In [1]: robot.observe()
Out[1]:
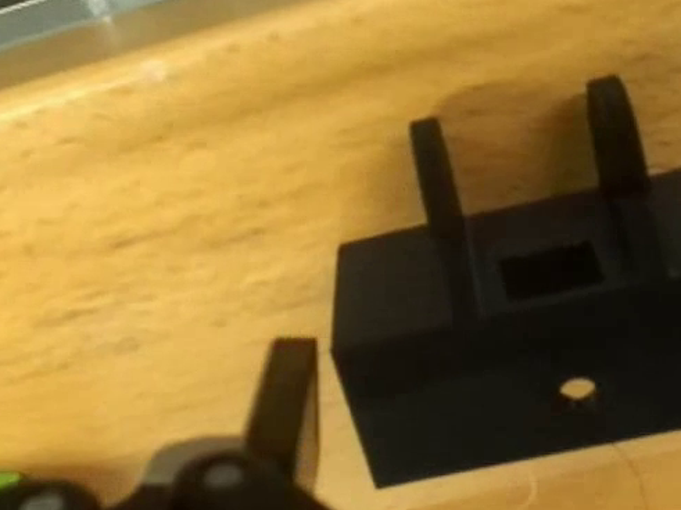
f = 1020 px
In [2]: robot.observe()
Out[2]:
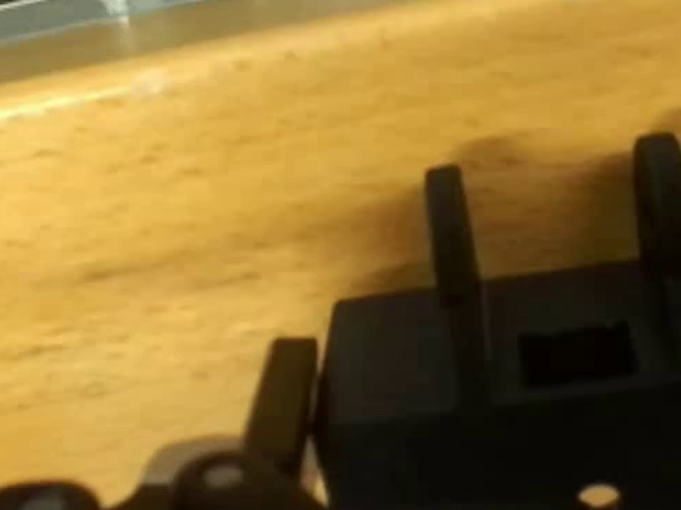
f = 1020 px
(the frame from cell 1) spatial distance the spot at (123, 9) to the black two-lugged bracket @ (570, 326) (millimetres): 119
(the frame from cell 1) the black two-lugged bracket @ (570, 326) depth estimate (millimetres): 154
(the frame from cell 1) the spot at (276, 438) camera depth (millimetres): 127
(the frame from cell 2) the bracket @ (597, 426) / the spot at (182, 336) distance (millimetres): 76
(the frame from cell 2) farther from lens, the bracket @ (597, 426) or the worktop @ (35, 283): worktop
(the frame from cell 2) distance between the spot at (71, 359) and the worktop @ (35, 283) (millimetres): 16
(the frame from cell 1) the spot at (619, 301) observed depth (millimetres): 151
